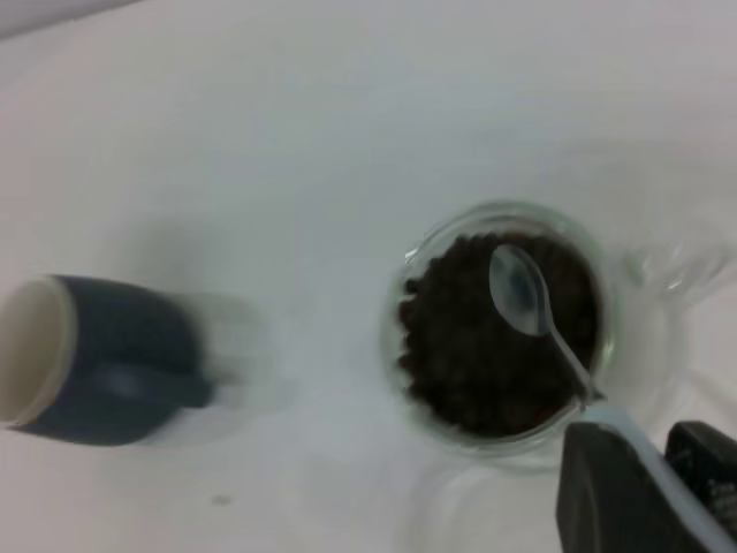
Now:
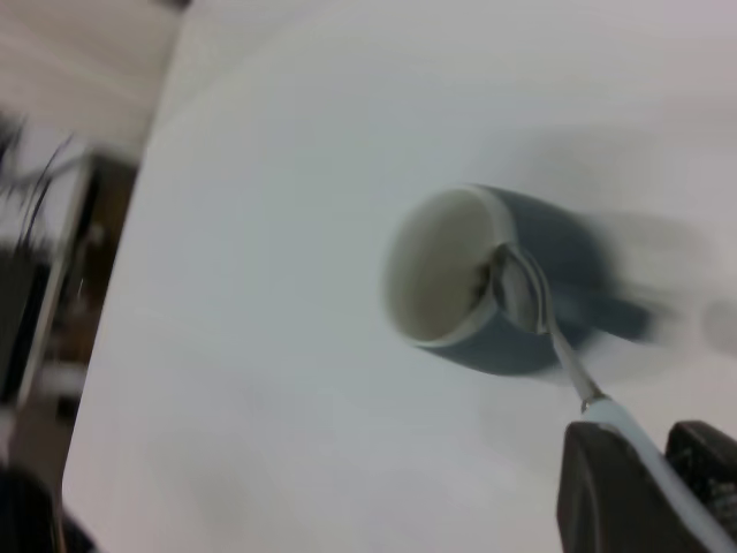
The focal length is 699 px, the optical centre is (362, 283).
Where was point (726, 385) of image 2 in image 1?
[271, 436]
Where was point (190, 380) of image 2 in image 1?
out of view
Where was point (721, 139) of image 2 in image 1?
[273, 236]
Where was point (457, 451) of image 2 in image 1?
[82, 518]
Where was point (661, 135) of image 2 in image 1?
[236, 230]
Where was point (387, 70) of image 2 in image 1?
[36, 157]
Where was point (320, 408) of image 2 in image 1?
out of view
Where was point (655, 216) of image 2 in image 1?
[230, 297]
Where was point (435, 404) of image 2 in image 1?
[66, 476]
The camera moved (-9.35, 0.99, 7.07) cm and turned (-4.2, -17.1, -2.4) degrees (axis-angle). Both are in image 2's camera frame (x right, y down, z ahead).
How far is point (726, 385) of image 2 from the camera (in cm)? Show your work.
Same point in image 1: (271, 436)
Lens distortion: small
Corrected for the turn = (271, 436) rotated by (4.2, 17.1, 2.4) degrees = (476, 384)
Disparity in x = 476 - 726 = -250 px
Pixels from centre = 476 - 362 = 114 px
Depth = (focal length * move right - pixels from centre * move ahead) / disparity = (699 * (-9.35) - 114 * 7.07) / (-250) = (-6535.65 - 805.98) / (-250) = -7341.63 / (-250) = 29.4 cm
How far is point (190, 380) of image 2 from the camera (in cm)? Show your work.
Same point in image 1: out of view, so can't triangulate
Estimated depth ≈ 63.6 cm
